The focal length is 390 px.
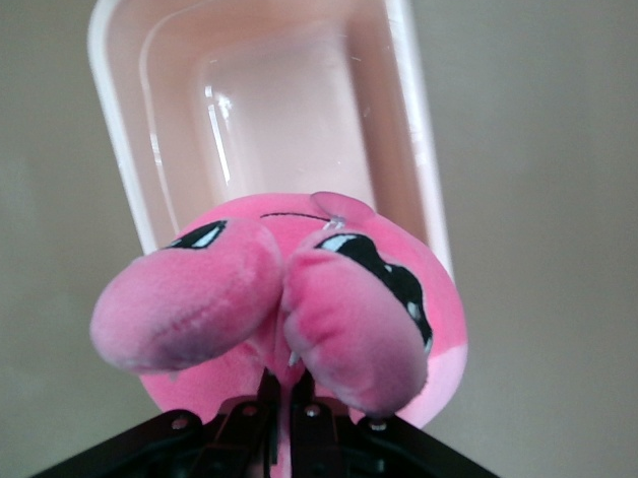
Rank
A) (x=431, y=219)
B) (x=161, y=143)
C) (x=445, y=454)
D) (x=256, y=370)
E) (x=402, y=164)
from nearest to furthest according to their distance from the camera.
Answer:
(x=445, y=454), (x=256, y=370), (x=431, y=219), (x=161, y=143), (x=402, y=164)

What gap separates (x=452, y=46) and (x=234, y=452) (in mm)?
420

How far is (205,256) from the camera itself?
0.119 m

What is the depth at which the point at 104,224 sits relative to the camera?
18.24 inches

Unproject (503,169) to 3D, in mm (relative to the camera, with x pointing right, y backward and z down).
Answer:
(195, -414, -73)

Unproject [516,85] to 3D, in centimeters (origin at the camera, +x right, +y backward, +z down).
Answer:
(20.1, -39.7, -15.6)

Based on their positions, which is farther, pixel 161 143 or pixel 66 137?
pixel 66 137

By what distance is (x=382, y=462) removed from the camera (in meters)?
0.102

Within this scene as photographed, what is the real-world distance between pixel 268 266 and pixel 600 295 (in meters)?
0.454

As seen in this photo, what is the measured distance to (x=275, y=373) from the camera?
0.456 ft

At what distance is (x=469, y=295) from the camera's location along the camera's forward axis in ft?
1.457

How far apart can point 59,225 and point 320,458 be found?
495 millimetres

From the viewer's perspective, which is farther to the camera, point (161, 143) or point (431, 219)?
point (161, 143)

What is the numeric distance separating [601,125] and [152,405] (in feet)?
2.014

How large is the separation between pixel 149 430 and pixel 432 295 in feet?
0.419

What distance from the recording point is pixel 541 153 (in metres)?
0.408

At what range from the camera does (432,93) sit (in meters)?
0.405

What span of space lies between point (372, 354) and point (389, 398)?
0.012m

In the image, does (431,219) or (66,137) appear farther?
(66,137)

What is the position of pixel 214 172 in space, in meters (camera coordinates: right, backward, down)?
(-0.116, -0.437, -0.075)

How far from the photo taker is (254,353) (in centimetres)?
14.4

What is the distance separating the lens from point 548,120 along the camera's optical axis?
40.1cm

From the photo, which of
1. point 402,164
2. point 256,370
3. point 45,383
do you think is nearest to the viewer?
point 256,370
